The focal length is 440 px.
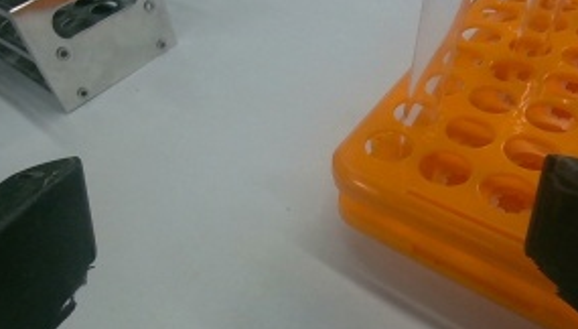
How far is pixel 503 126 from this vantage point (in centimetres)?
16.9

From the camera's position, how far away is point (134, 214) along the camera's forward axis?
8.91 inches

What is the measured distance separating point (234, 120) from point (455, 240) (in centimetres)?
15.9

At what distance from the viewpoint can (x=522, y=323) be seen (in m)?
0.164

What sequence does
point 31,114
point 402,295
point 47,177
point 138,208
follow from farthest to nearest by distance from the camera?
1. point 31,114
2. point 138,208
3. point 402,295
4. point 47,177

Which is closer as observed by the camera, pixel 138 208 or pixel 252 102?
pixel 138 208

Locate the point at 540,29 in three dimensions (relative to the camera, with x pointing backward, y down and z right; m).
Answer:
(-0.212, -0.064, 0.119)

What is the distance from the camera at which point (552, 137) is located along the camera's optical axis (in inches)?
6.42

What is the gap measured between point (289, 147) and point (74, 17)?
0.170m

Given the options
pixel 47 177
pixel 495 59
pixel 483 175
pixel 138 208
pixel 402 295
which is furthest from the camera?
pixel 138 208

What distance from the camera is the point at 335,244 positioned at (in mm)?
199

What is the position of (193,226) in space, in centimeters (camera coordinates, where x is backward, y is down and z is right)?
(-21.6, 3.1, -4.7)

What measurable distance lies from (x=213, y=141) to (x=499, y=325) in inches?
6.76

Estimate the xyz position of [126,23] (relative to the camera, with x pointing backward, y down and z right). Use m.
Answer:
(-0.304, -0.098, -0.112)

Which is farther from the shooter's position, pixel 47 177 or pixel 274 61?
pixel 274 61

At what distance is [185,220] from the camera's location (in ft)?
0.720

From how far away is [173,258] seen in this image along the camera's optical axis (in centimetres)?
20.4

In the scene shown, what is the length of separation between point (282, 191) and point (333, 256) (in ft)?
0.152

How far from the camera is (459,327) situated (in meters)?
0.166

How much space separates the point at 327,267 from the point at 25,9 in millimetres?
224

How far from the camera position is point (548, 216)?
7.9 centimetres

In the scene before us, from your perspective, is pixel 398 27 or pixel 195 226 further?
pixel 398 27

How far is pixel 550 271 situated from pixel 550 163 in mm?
20
